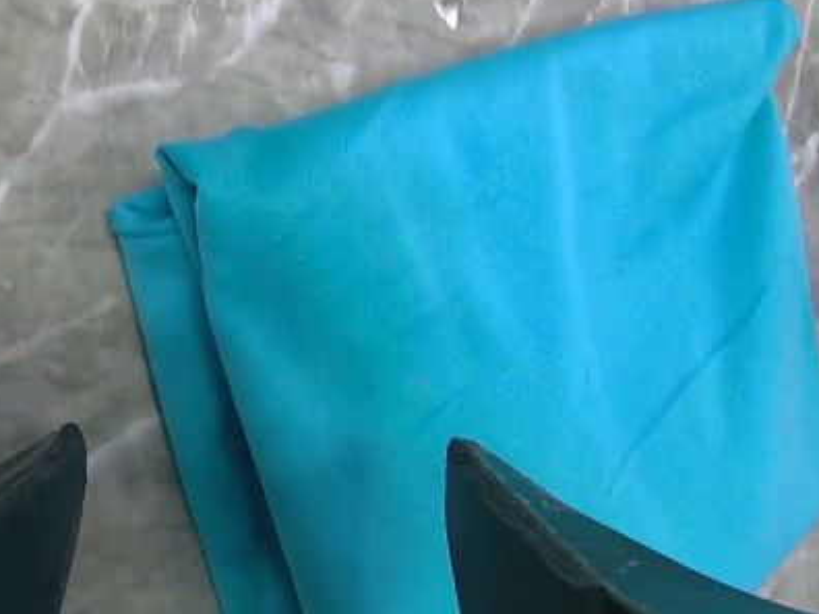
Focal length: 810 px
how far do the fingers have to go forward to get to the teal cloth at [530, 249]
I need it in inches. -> approximately 3.0 in
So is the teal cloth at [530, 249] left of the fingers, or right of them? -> right
